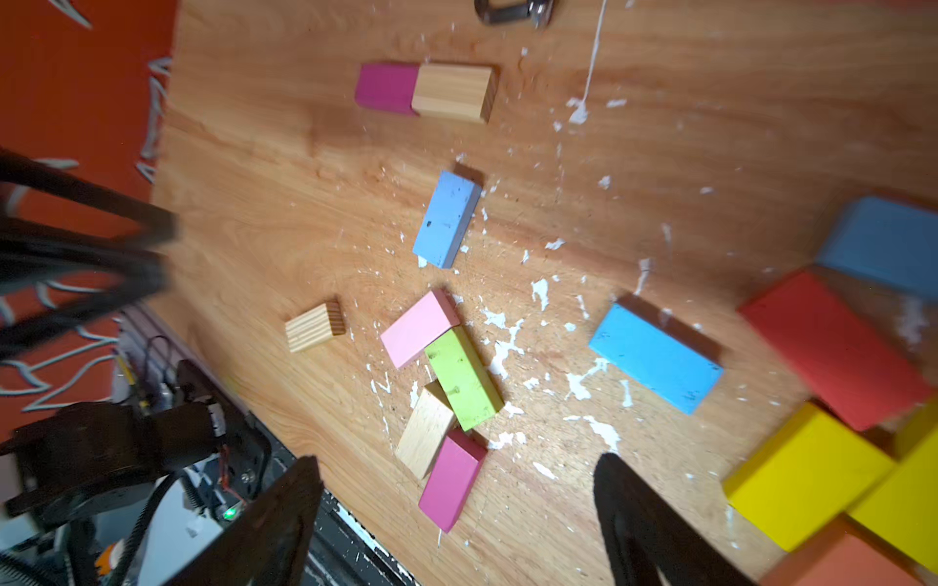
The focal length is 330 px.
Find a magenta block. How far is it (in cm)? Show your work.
Location: (460, 456)
Opposite edges: (433, 520), (469, 438)
Size in pixels = sqrt((469 - 433)^2 + (520 - 438)^2) = 90 px
Physical size: about 6.4 cm
Depth = focal length * physical size / size in pixels = 330 * 6.4 / 90 = 23.5 cm
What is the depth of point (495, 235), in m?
0.234
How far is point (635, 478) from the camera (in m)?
0.080
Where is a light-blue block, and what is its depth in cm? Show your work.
Location: (630, 343)
Opposite edges: (639, 382), (669, 336)
Size in pixels = sqrt((669 - 639)^2 + (382 - 336)^2) = 55 px
Physical size: about 2.8 cm
Depth = focal length * physical size / size in pixels = 330 * 2.8 / 55 = 16.8 cm
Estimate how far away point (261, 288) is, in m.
0.360
